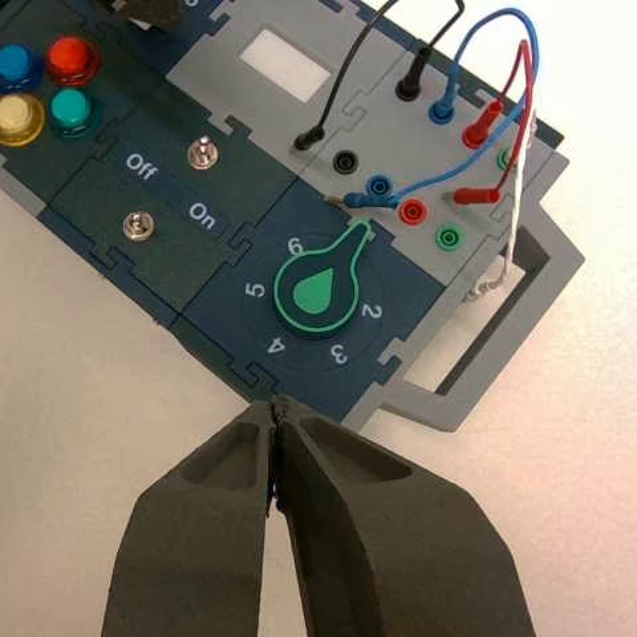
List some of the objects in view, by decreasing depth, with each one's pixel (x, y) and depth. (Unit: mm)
- black cable: [408, 89], 307 mm
- blue cable: [353, 199], 290 mm

